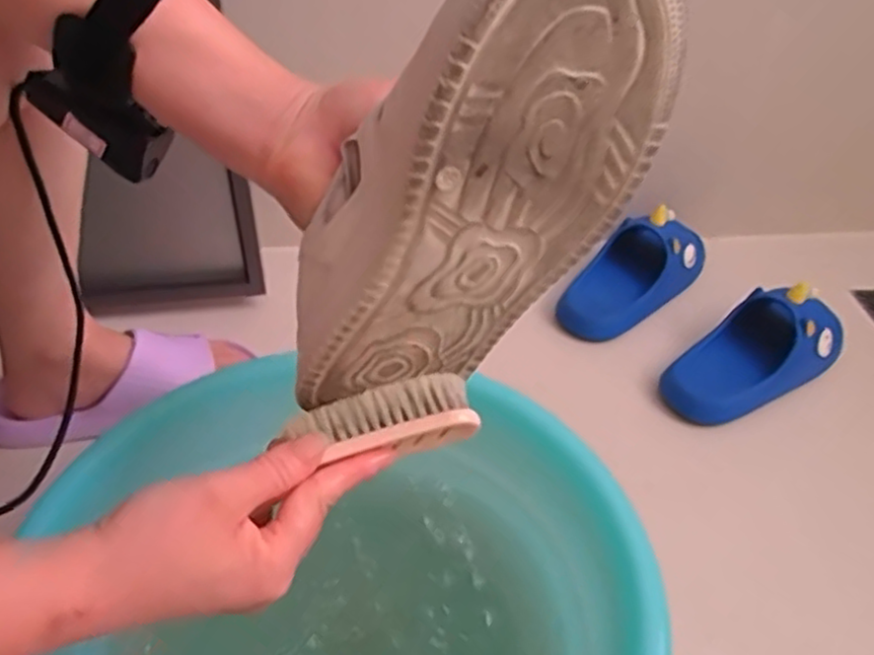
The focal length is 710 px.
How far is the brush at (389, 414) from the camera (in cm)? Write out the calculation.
Edges: (272, 442), (465, 390)
True span parallel to the image plane ≈ 10.0 cm
Span in the image = sqrt((465 - 272)^2 + (442 - 390)^2) = 200 px
Distance from the camera = focal length * true span / span in the image = 710 * 10.0 / 200 = 35.5 cm
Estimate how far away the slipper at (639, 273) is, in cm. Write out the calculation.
Edges: (684, 223), (579, 339)
True span parallel to the image plane ≈ 17.6 cm
Span in the image = sqrt((684 - 579)^2 + (339 - 223)^2) = 156 px
Distance from the camera = focal length * true span / span in the image = 710 * 17.6 / 156 = 80.1 cm
